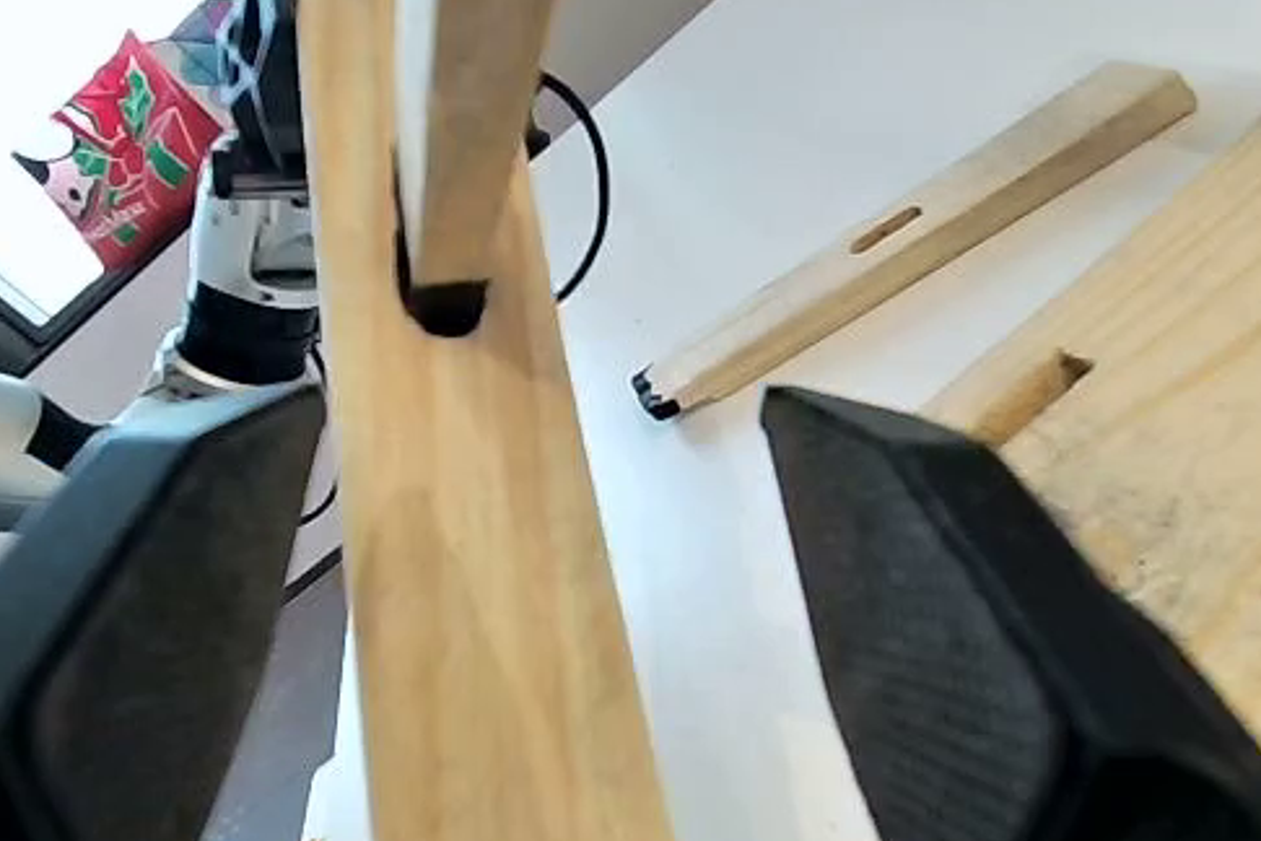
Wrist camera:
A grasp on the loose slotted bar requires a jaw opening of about 3.3 cm.
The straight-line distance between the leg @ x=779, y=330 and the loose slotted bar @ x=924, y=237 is 6.8 cm.
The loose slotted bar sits 31.8 cm from the camera.
